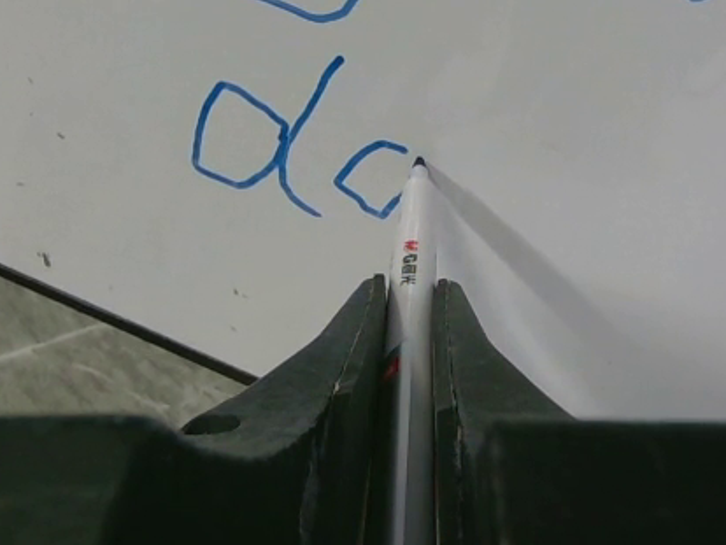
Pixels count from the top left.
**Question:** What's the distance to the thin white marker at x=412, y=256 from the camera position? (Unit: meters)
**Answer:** about 0.151 meters

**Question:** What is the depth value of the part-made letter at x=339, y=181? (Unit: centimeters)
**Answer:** about 19.9 centimeters

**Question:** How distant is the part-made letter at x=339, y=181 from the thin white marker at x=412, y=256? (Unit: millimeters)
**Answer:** about 56 millimeters

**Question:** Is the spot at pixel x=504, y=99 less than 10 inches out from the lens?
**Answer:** yes

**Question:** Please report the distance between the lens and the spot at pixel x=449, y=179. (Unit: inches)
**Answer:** about 7.3 inches

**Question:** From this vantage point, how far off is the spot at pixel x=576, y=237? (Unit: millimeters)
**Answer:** about 182 millimeters

